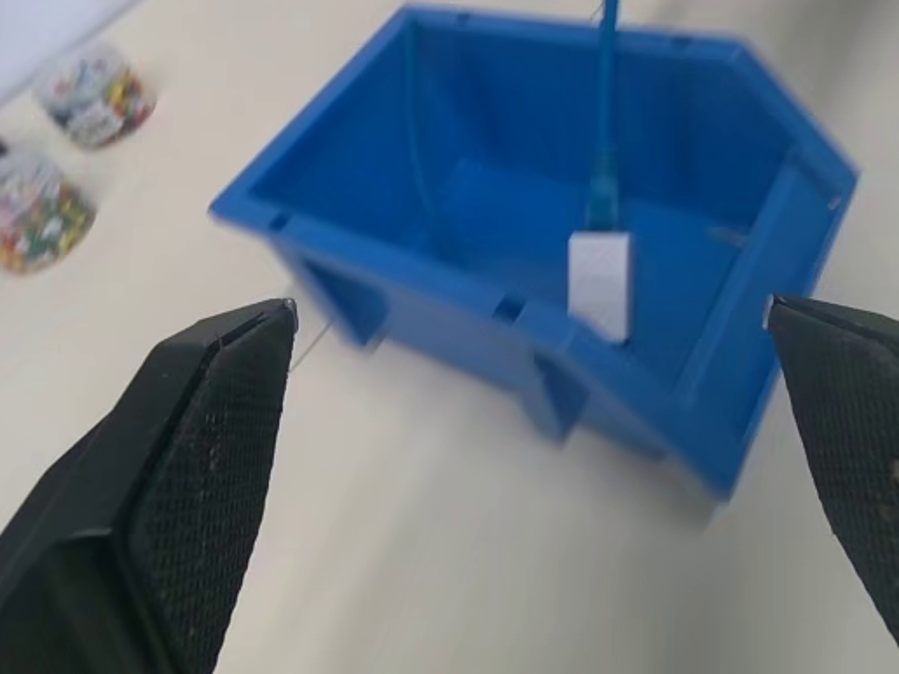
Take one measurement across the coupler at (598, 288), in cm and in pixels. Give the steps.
Real span ≈ 2.2 cm
Endpoints: (568, 288), (629, 288)
Span in pixels = 629 - 568 = 61 px
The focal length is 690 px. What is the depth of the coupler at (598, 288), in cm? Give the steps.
Depth = focal length · real span / span in pixels = 690 · 2.2 / 61 = 24.9 cm
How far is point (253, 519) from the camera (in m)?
0.08
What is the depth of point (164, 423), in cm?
6.5
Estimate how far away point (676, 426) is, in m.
0.19
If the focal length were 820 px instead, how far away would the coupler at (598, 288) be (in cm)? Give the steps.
Depth = focal length · real span / span in pixels = 820 · 2.2 / 61 = 29.6 cm
